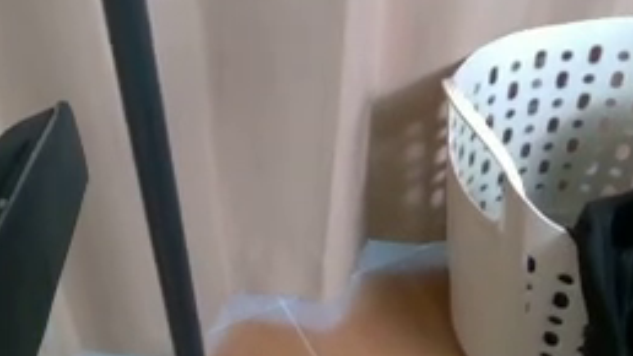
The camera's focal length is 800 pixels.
Which is closer to where the photo was taken from, the spot at pixel (266,244) or the spot at pixel (271,28)?
A) the spot at pixel (271,28)
B) the spot at pixel (266,244)
Answer:
A) the spot at pixel (271,28)
Distance of the spot at pixel (261,325) from camera < 1400 millimeters?
A) Yes
B) No
Answer:
A) Yes
How far off is the spot at pixel (219,207) from whoever took this picture?
A) 355 millimeters
B) 220 millimeters
C) 571 millimeters
D) 919 millimeters
Answer:
D) 919 millimeters
For this image, is the spot at pixel (99,200) less than 500 millimeters away from the camera?
A) No
B) Yes
Answer:
A) No
Is the spot at pixel (366,57) out past 550 millimeters from the camera?
A) No
B) Yes
Answer:
B) Yes
Please compute the straight-line distance between the spot at pixel (261,325) and the spot at pixel (219,207).
A) 559 millimeters
B) 115 millimeters
C) 195 millimeters
D) 330 millimeters
Answer:
C) 195 millimeters
What is the distance between the camera and the spot at pixel (383,236)?
A) 1676 millimeters
B) 1072 millimeters
C) 4097 millimeters
D) 2620 millimeters
Answer:
B) 1072 millimeters
